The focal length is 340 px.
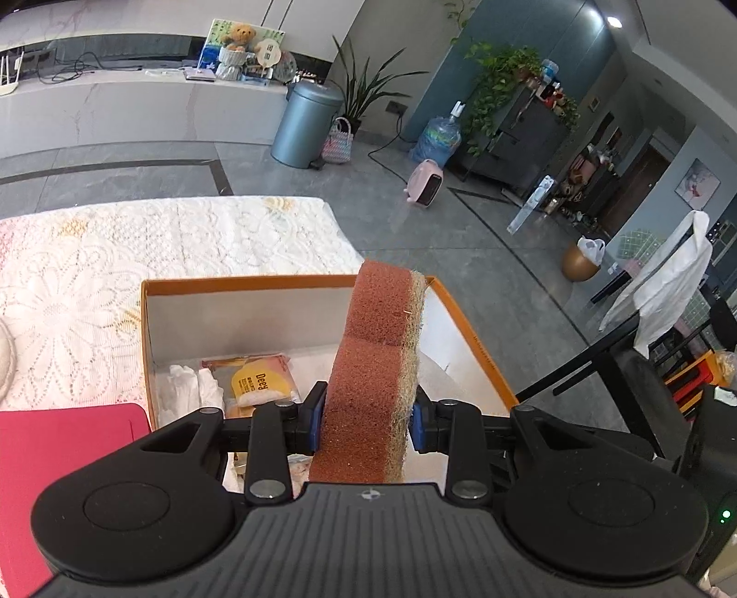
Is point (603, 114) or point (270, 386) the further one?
point (603, 114)

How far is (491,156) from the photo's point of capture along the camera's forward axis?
242.4 centimetres

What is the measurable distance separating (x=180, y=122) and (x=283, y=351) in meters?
1.447

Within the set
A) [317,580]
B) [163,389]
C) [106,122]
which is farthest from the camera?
[106,122]

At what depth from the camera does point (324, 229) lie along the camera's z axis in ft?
1.756

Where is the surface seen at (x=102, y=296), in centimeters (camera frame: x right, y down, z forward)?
(-28.3, -1.2, 28.4)

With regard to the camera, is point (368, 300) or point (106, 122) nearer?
point (368, 300)

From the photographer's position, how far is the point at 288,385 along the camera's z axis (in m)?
0.271

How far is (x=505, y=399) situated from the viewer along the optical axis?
30.0 cm

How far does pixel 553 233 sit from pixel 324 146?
2398 millimetres

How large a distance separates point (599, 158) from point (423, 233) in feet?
12.848

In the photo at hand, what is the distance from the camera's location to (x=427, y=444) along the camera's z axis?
4.03 inches

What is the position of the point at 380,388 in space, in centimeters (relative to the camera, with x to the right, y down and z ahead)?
(0.4, 2.9, 12.0)

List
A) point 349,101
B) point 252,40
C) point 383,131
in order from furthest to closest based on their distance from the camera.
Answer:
1. point 383,131
2. point 349,101
3. point 252,40

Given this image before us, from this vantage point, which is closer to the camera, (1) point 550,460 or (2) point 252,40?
(1) point 550,460

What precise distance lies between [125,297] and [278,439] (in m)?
0.325

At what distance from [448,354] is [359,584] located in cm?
33.5

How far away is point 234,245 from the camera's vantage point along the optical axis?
42.3 centimetres

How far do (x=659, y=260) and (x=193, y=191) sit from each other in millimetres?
1486

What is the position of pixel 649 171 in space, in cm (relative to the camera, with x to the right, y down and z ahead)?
(428.6, -209.5, 364.7)

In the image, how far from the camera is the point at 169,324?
9.32 inches

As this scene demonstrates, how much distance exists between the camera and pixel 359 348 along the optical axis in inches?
5.04

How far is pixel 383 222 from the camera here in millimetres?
1521
